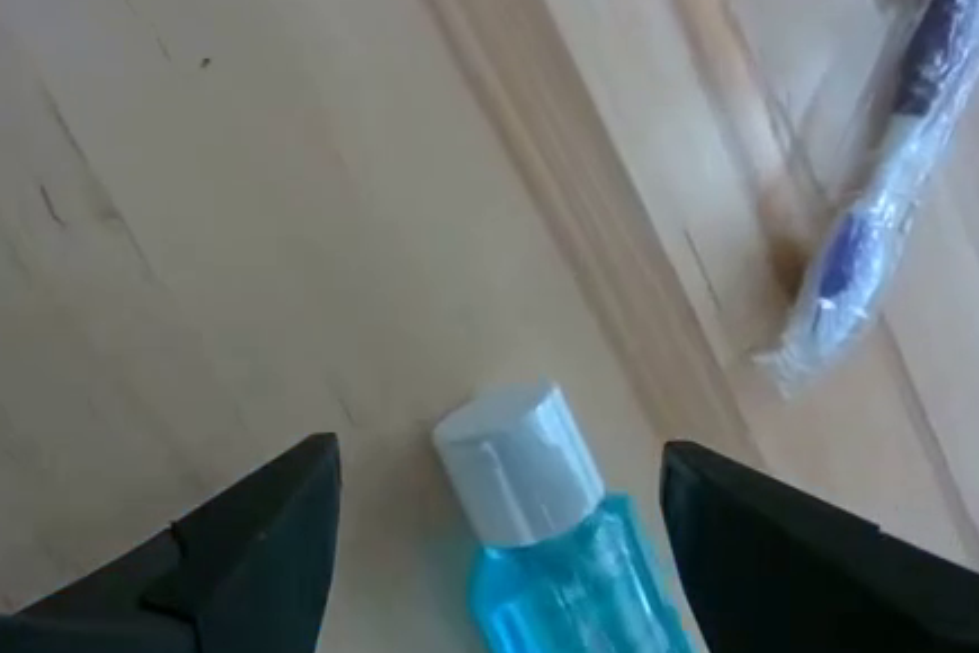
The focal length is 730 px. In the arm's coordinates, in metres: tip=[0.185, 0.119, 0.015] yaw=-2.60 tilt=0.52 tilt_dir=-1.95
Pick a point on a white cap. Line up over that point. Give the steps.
White cap: at (512, 449)
Where the gripper would land: (495, 463)
Error right in the image ≈ 0.002 m
Error up in the image ≈ 0.002 m
Image right, in the arm's axes = (cos(yaw), sin(yaw)) = (cos(-2.60), sin(-2.60)) = (-0.857, -0.516)
Image up, in the arm's axes = (-sin(yaw), cos(yaw)) = (0.516, -0.857)
Move = error right × image right + error up × image up = 0.002 × (-0.857, -0.516) + 0.002 × (0.516, -0.857) = (-0.001, -0.003) m
Goal = tip + move = (0.185, 0.119) + (-0.001, -0.003) = (0.184, 0.116) m
Length of the move = √((-0.001)² + (-0.003)²) = 0.003 m
Already lined up (within 0.02 m)? 0.003 < 0.02, so yes
